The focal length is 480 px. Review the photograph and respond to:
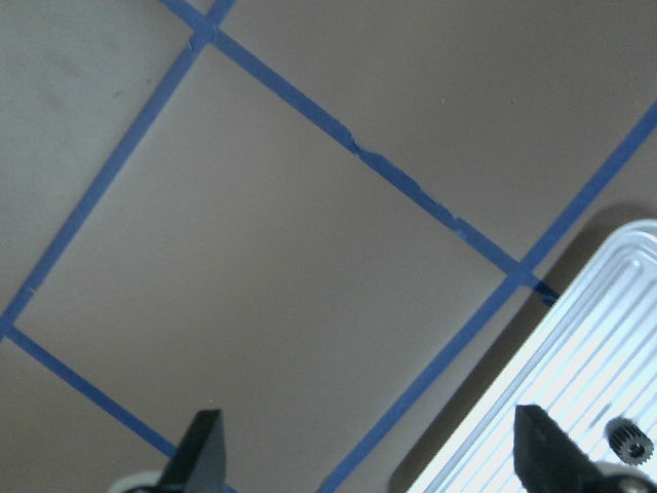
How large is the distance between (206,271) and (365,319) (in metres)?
0.106

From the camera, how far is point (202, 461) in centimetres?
12.1

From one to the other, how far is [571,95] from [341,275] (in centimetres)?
17.0

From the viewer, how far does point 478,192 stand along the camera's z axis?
11.25 inches

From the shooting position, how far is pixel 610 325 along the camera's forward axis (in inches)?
11.41

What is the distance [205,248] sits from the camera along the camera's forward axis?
30.5 centimetres

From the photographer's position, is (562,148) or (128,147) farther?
(128,147)

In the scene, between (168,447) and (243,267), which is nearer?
(243,267)

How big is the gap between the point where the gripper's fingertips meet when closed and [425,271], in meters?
0.149

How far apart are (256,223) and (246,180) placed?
0.090 feet

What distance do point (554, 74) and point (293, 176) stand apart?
0.162 metres

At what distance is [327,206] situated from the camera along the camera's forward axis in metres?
0.294

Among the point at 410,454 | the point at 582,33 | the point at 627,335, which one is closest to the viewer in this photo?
the point at 582,33

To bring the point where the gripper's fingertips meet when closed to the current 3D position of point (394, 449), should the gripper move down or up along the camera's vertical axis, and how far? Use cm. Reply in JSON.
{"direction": "down", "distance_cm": 7.6}

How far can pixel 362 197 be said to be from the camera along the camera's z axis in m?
0.292

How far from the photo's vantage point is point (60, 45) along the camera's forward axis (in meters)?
0.292

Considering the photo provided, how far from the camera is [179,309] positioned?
0.312m

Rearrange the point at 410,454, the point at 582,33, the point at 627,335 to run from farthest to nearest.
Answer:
the point at 410,454 → the point at 627,335 → the point at 582,33

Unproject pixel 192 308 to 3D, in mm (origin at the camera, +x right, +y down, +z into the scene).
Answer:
(-90, 40, 312)

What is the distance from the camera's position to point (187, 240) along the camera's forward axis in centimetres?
30.5

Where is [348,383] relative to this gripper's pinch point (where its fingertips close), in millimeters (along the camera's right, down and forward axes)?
(0, 31, 150)

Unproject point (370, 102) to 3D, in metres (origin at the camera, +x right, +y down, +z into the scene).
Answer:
(0.023, -0.086, 0.283)

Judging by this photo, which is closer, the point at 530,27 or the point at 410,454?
the point at 530,27

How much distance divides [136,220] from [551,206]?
257 millimetres

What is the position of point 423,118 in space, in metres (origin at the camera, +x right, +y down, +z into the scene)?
(0.055, -0.076, 0.282)

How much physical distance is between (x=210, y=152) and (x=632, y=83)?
0.818 ft

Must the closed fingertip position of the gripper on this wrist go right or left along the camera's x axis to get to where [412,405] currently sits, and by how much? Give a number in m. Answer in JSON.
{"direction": "right", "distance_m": 0.041}
